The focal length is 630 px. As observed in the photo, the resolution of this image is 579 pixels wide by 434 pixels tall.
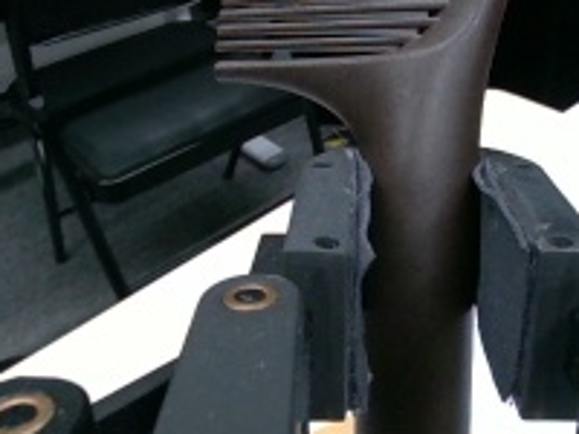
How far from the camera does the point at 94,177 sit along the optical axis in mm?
934

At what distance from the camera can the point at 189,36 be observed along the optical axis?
3.964 feet

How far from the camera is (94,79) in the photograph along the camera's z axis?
43.50 inches

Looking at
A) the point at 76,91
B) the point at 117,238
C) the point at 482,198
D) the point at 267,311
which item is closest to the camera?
the point at 267,311

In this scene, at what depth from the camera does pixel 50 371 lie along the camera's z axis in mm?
378

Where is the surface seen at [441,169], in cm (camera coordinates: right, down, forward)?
(2.4, -0.7, 9.5)

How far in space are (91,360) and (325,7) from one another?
1.079ft

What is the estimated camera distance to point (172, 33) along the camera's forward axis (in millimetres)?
1231

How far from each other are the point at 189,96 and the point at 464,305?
99.8 centimetres

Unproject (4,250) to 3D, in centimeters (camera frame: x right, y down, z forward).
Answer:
(-63.3, 7.3, 151.1)

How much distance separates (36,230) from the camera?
155.4 centimetres

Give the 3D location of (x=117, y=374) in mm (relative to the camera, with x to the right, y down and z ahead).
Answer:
(-95, 88, 370)

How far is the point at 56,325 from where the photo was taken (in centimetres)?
131.8

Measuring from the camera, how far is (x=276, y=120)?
1057 millimetres

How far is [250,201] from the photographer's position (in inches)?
60.74

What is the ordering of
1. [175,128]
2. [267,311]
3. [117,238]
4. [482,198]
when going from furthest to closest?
[117,238] → [175,128] → [482,198] → [267,311]

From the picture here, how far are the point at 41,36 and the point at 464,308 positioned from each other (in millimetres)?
812

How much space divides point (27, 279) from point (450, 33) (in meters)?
1.465

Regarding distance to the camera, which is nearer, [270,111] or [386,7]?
[386,7]

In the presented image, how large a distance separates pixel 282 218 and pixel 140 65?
78.5 centimetres

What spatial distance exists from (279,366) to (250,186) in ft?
5.026

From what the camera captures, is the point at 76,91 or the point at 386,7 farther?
the point at 76,91

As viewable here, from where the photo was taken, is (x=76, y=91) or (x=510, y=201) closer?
(x=510, y=201)
